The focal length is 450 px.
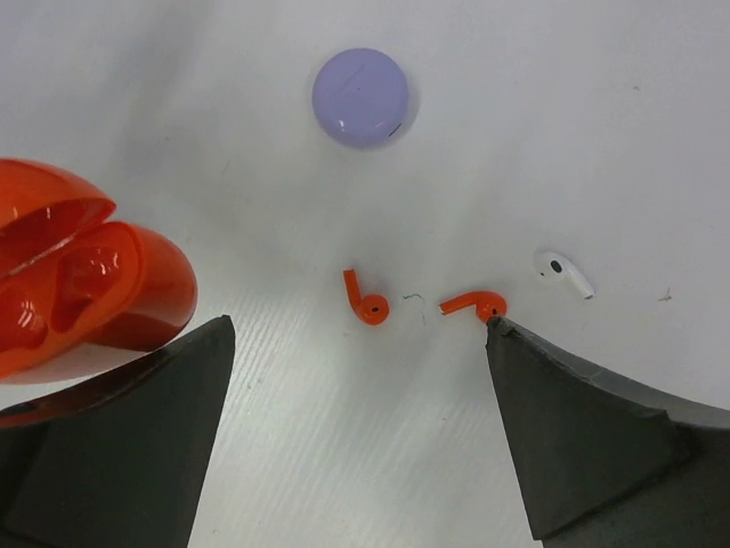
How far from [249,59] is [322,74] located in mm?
51

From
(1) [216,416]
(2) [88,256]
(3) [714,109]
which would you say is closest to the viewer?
(2) [88,256]

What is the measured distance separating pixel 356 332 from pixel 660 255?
0.16 meters

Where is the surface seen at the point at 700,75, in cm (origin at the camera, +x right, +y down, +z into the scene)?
(17.0, -10.1, 22.4)

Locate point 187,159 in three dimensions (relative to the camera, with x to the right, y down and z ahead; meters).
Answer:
(-0.097, -0.064, 0.243)

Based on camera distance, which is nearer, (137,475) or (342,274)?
(137,475)

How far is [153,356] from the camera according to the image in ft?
0.34

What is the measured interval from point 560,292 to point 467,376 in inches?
2.47

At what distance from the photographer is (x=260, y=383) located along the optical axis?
0.23 meters

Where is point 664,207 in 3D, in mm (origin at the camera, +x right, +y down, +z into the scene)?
(150, -34, 221)

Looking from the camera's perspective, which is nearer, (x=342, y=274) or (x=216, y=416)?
(x=216, y=416)

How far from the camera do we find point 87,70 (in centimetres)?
25.1

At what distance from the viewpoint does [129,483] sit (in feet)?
0.27

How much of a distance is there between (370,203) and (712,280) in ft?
0.57

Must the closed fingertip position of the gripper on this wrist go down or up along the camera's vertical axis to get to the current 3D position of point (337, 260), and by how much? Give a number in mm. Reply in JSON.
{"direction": "up", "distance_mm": 24}

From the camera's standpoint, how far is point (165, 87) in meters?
0.25

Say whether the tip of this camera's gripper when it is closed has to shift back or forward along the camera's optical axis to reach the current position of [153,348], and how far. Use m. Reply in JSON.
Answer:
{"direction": "back", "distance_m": 0.041}

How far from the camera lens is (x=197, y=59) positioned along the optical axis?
0.807 feet

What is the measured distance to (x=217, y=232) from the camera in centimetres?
23.9

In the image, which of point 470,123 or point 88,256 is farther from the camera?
point 470,123

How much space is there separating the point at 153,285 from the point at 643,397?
0.314 feet

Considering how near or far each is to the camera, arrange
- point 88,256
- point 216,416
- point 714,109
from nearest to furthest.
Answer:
1. point 88,256
2. point 216,416
3. point 714,109

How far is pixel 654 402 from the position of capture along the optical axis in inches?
3.08

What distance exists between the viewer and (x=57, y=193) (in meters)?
0.08

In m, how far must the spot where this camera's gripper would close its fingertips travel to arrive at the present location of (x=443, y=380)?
0.09

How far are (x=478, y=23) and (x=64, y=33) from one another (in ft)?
0.77

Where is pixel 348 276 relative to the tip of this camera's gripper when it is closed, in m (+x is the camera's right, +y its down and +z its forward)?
(-0.007, -0.016, 0.078)
